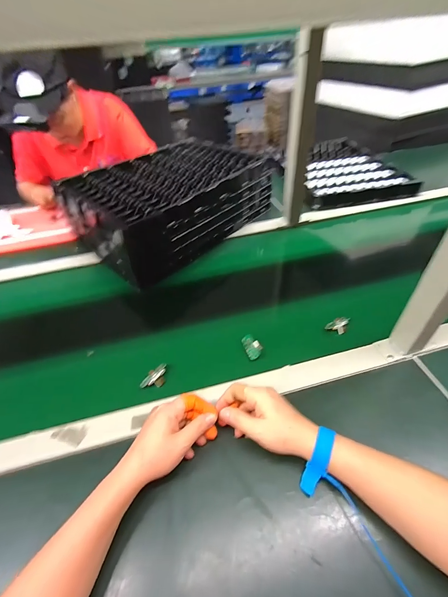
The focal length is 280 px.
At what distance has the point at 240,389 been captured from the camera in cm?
37.2

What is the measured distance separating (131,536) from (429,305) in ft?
1.543

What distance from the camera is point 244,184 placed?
708 mm

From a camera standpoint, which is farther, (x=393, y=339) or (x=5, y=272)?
(x=5, y=272)

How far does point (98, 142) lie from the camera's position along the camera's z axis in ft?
2.936

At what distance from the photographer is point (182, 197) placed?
0.640 metres

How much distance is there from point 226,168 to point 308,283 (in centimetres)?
76.6

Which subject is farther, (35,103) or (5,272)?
(5,272)

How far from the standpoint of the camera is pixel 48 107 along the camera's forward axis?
710mm

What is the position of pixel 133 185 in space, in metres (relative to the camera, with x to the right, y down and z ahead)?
(-0.222, -0.277, 0.695)

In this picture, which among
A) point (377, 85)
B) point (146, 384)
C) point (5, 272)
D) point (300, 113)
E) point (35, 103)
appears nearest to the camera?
point (146, 384)

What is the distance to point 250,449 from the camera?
37.5cm

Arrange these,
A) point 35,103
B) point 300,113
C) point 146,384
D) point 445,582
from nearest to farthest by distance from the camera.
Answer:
point 445,582, point 146,384, point 300,113, point 35,103

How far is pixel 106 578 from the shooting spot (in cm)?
28.9

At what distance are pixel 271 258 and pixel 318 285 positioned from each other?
0.544 m

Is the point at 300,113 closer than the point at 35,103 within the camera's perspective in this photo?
Yes

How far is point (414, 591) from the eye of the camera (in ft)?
0.902

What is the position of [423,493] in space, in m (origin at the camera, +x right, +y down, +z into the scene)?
(0.202, 0.197, 0.286)

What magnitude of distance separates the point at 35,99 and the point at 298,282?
1105 millimetres

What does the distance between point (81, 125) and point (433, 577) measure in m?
1.188

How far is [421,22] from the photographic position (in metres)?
0.884

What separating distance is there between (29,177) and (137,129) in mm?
382

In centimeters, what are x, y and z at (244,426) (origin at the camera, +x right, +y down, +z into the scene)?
(2.5, 15.9, 35.1)
